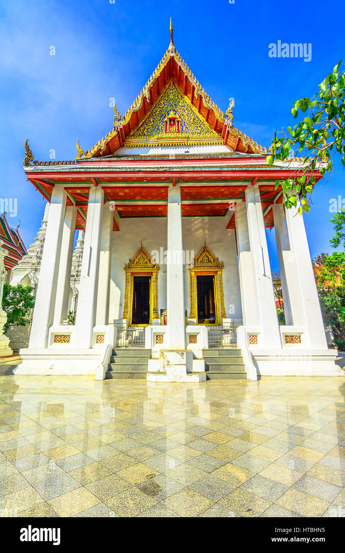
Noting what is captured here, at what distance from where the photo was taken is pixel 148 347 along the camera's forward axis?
7613 millimetres

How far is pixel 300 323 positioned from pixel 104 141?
367 inches

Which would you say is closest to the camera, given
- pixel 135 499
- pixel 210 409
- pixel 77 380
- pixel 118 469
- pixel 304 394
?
pixel 135 499

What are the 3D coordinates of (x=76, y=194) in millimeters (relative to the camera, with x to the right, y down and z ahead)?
(-3381, -2903, 9484)

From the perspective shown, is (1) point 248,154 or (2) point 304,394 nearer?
(2) point 304,394

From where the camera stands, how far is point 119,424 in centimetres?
351

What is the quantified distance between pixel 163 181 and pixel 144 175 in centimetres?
69

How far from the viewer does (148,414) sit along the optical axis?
393 cm

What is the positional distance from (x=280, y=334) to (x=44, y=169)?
864cm

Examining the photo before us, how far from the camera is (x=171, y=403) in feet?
15.0

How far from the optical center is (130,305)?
11.2 meters

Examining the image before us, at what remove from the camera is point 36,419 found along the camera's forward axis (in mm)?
3699

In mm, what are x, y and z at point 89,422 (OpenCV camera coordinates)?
(-1102, 1946, 3582)

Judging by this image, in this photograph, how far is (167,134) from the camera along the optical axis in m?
11.0

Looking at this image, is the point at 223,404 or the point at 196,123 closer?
the point at 223,404

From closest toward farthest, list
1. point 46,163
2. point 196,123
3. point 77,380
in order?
point 77,380
point 46,163
point 196,123

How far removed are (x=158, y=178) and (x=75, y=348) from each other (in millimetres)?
5711

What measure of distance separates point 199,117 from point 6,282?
16790 millimetres

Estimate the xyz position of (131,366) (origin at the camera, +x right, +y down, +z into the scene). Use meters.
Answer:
(-1.09, 2.37, 7.09)

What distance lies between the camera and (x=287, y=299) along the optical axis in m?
9.20

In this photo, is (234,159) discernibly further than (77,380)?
Yes

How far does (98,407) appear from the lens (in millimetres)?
4270
